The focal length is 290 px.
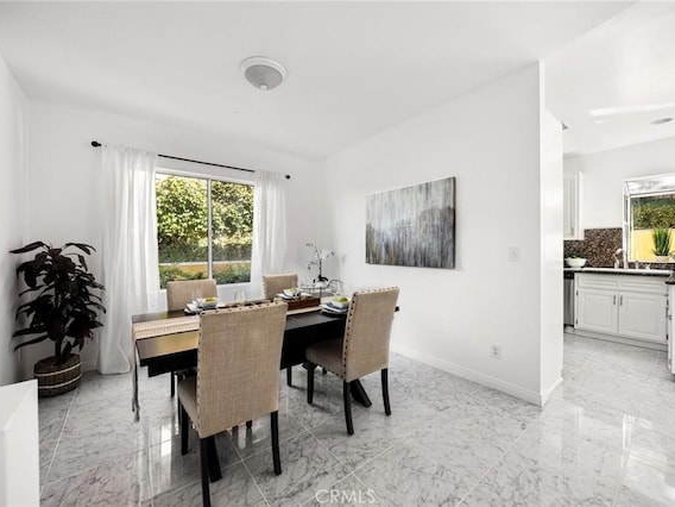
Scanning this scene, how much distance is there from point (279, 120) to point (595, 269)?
4560 mm

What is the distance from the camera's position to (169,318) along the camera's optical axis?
204cm

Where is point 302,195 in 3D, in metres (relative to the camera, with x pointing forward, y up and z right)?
(4.52, 0.91, -0.56)

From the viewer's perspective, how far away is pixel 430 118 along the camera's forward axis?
3073mm

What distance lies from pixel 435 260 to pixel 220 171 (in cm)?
287

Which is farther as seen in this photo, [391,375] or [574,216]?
[574,216]

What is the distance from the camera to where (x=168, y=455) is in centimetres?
173

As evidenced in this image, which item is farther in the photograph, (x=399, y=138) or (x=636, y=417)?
(x=399, y=138)

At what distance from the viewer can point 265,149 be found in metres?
4.11

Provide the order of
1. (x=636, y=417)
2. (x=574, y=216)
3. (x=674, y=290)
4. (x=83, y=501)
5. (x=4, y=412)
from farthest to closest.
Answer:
(x=574, y=216), (x=674, y=290), (x=636, y=417), (x=83, y=501), (x=4, y=412)

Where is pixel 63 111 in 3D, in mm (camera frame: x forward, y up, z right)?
(2751, 1407, -2721)

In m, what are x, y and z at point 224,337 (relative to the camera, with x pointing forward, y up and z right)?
(1.36, -0.40, -0.55)

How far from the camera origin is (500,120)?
2.52 metres

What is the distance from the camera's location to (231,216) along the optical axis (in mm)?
3919

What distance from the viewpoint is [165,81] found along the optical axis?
2401 millimetres

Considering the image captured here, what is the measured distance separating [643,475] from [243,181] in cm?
437

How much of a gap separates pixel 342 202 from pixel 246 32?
8.69ft

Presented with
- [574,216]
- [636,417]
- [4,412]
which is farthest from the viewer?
[574,216]

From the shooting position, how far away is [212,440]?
61.2 inches

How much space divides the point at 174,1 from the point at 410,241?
2760 mm

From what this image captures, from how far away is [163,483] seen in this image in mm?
1526

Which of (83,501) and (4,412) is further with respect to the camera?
(83,501)

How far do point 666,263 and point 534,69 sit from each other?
11.9 feet
